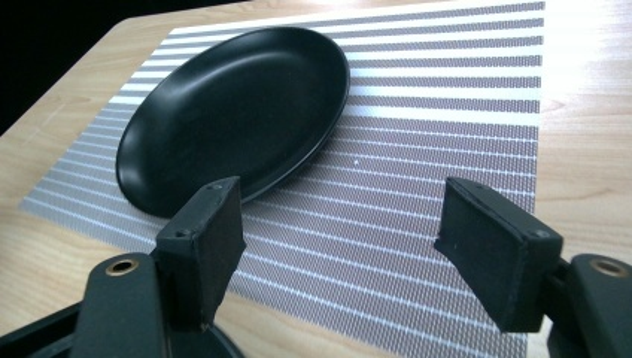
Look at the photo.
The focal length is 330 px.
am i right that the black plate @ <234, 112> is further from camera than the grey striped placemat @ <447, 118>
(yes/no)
Yes
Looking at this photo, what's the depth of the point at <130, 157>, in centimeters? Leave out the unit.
27.9
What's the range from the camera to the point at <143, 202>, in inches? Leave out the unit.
9.5
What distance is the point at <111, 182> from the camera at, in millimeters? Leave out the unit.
307
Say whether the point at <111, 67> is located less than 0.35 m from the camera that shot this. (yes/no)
No
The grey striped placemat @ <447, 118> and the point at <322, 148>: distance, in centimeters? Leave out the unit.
9.1
